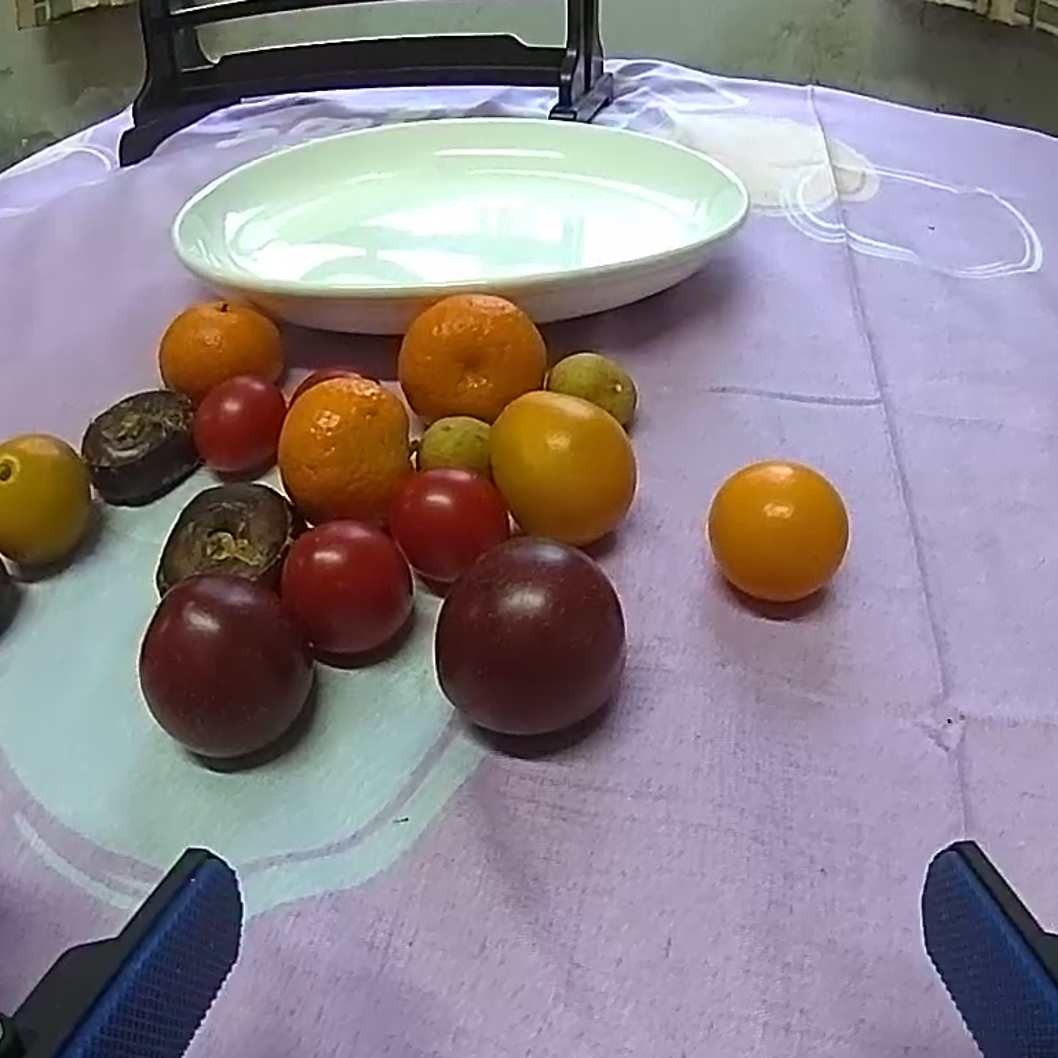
Toward which side of the frame must the white plate @ (340, 232) be moved to get to the dark brown fruit @ (531, 630)? Say left or right. Answer: right
Quick check: is the dark brown fruit @ (531, 630) too wide for fingers that open to 3 inches? Answer yes or no. Answer: No
Relative to where the dark brown fruit @ (531, 630) is, is the white plate @ (340, 232) farther from the lens or closer to it? Answer: farther
In this photo, would you say the dark brown fruit @ (531, 630) is down or up from the white plate @ (340, 232)? Answer: down
